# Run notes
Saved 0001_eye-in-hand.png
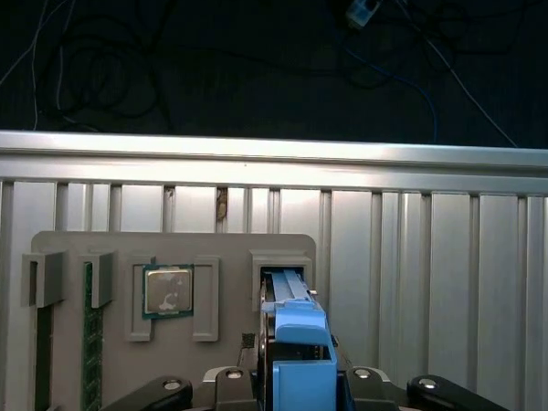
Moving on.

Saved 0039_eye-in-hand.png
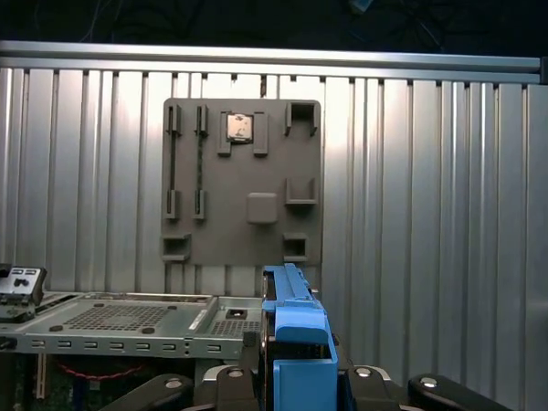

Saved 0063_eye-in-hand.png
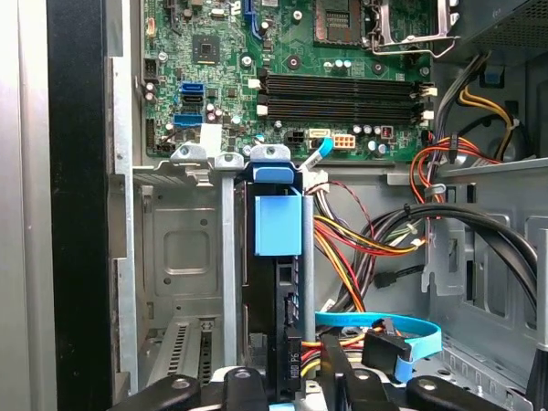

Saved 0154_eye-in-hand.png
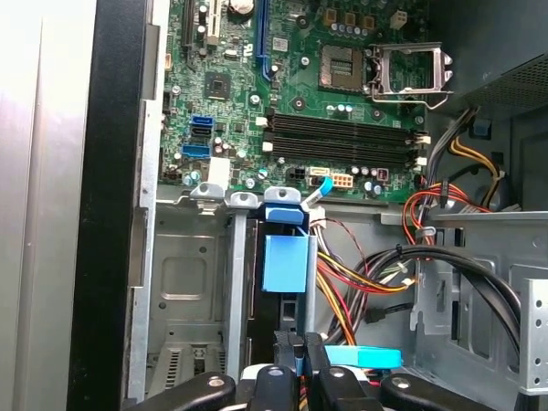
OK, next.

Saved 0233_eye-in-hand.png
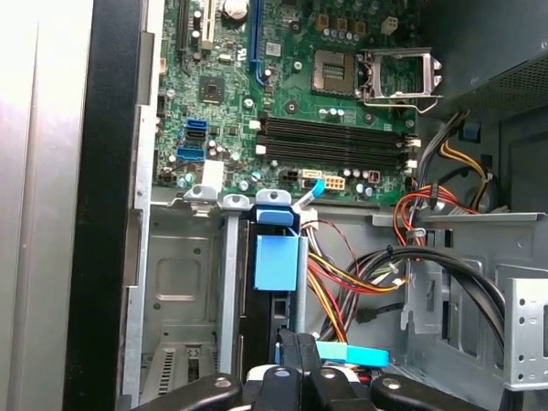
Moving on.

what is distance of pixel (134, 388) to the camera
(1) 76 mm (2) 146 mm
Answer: (2) 146 mm
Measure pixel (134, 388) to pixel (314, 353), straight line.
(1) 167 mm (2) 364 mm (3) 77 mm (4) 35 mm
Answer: (3) 77 mm
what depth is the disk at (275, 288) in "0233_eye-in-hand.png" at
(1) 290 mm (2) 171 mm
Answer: (2) 171 mm
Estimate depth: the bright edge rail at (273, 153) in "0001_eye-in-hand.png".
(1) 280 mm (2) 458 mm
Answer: (1) 280 mm
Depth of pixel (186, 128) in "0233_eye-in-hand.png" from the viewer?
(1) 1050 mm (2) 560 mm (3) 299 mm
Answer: (3) 299 mm
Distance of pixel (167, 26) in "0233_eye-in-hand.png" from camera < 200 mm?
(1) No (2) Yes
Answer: (1) No
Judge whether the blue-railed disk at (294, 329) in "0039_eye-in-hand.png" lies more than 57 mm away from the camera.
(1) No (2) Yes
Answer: (2) Yes
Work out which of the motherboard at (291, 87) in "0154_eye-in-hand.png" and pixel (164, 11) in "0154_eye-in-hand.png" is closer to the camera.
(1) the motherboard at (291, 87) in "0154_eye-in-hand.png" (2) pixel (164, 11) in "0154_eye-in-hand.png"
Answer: (2) pixel (164, 11) in "0154_eye-in-hand.png"
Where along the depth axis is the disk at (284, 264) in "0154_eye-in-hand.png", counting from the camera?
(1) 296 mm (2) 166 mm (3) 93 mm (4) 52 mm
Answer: (2) 166 mm
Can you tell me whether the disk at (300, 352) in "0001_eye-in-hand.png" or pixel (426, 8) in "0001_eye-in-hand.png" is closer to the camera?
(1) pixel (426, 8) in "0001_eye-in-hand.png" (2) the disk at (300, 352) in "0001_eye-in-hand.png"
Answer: (2) the disk at (300, 352) in "0001_eye-in-hand.png"
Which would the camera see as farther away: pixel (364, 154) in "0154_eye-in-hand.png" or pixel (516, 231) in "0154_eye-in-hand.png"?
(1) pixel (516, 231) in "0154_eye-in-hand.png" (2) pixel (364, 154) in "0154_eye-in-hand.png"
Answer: (2) pixel (364, 154) in "0154_eye-in-hand.png"
